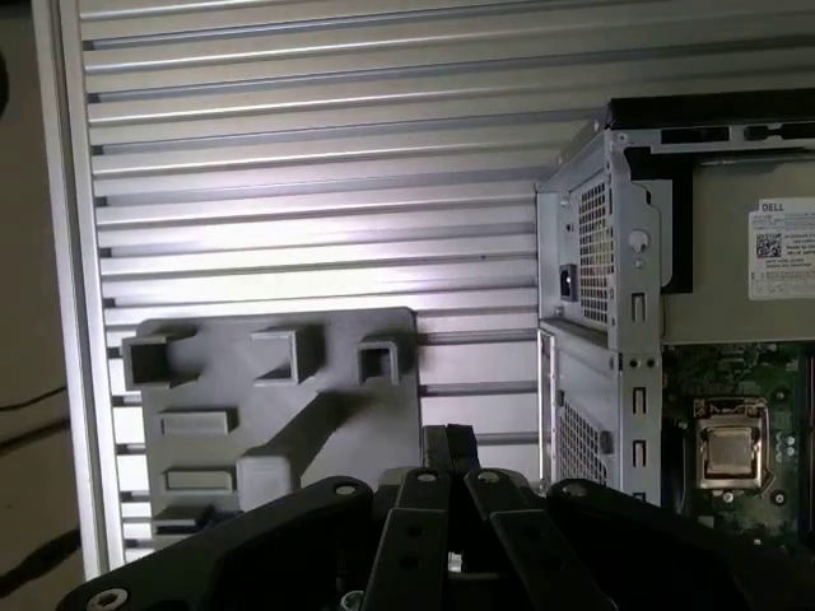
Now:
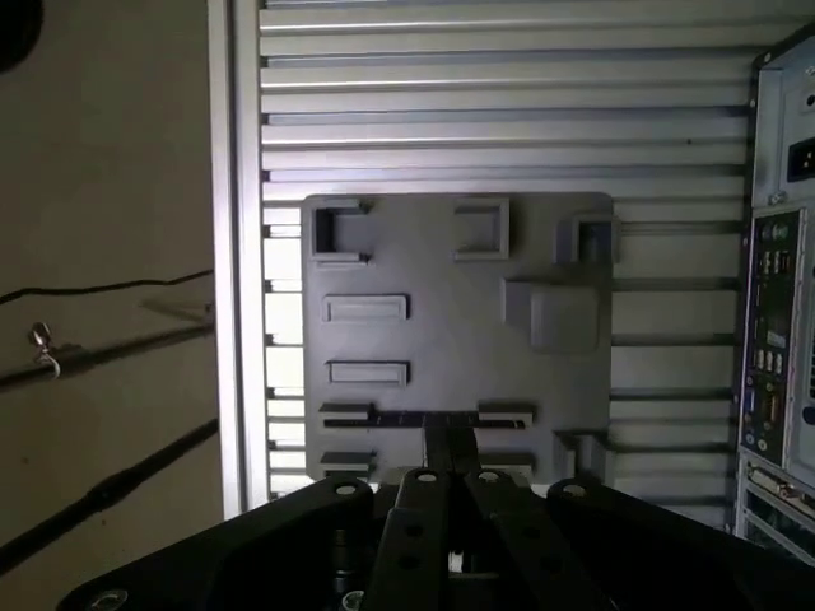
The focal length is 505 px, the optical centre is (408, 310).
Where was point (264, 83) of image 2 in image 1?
[99, 221]
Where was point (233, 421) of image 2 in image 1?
[91, 523]
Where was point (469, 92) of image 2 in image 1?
[278, 220]
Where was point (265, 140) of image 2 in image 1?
[104, 272]
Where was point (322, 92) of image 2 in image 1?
[150, 226]
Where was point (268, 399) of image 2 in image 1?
[121, 502]
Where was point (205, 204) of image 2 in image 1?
hidden
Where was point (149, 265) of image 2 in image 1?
hidden
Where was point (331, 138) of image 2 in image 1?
[160, 267]
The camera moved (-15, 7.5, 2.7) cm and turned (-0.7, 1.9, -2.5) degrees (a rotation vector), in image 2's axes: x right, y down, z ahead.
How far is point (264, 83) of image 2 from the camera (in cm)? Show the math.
Same point in image 1: (99, 221)
Lens distortion: small
With the camera's turn undone = (99, 221) rotated by (0.7, -1.9, 2.5) degrees = (79, 199)
Shift in x = 79 − 264 = -185 px
Pixels from centre = 79 − 408 = -329 px
Depth = (focal length × move right − pixels from centre × move ahead) ÷ shift = (505 × (-15) − (-329) × 2.7) ÷ (-185) = (-7575 − (-888.3)) ÷ (-185) = -6686.7 ÷ (-185) = 36.1 cm
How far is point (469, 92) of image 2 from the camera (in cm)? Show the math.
Same point in image 1: (278, 220)
Lens distortion: small
With the camera's turn undone = (278, 220) rotated by (0.7, -1.9, 2.5) degrees = (264, 207)
Shift in x = 264 − 469 = -205 px
Pixels from centre = 264 − 408 = -144 px
Depth = (focal length × move right − pixels from centre × move ahead) ÷ shift = (505 × (-15) − (-144) × 2.7) ÷ (-205) = (-7575 − (-388.8)) ÷ (-205) = -7186.2 ÷ (-205) = 35.1 cm
